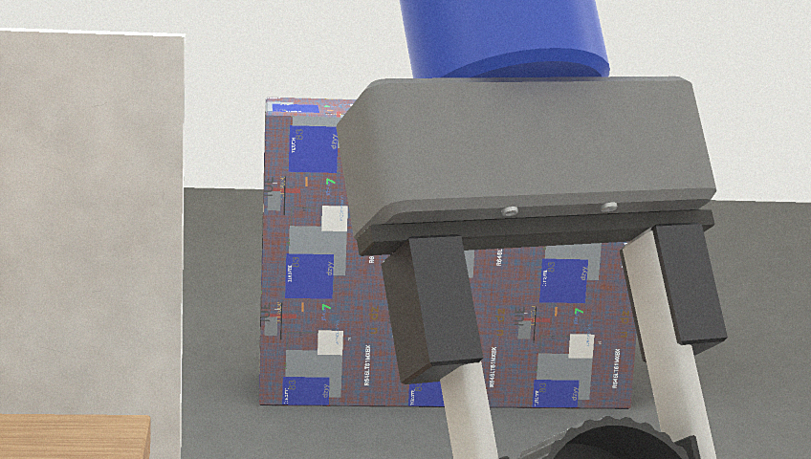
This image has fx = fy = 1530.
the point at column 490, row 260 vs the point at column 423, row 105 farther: The point at column 490, row 260.
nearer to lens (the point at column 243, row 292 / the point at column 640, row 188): The point at column 640, row 188.
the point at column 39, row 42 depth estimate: 49 in.
